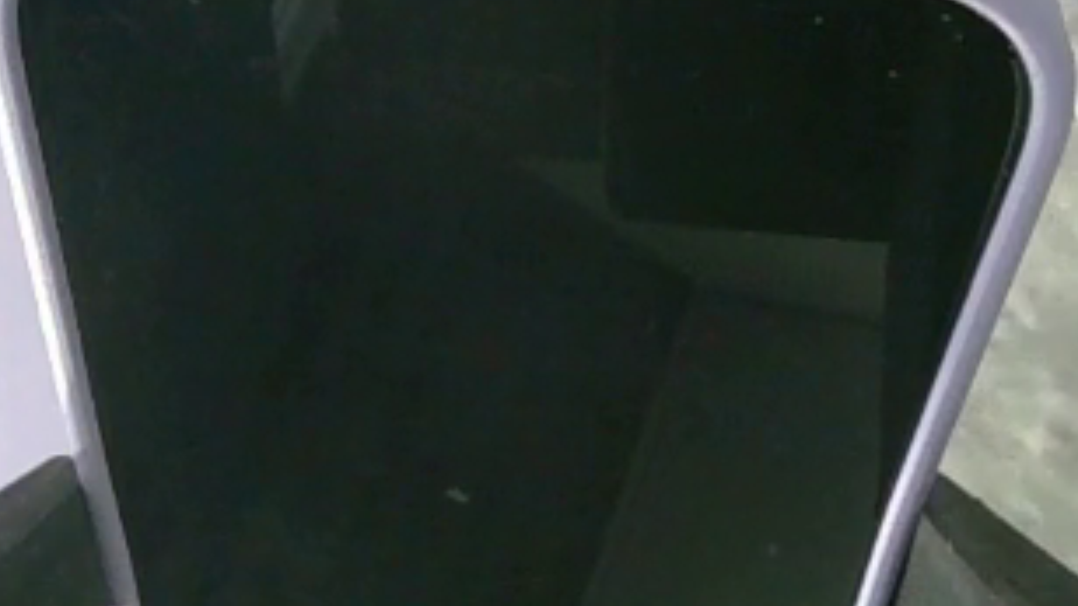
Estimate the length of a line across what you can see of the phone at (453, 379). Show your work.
Physical size ≈ 7.1 cm
Opposite edges: (49, 339), (951, 429)
Apparent size = √((951 − 49)² + (429 − 339)²) = 906 px
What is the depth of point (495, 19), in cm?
10.1
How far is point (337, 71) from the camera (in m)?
0.105
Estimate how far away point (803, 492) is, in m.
0.128
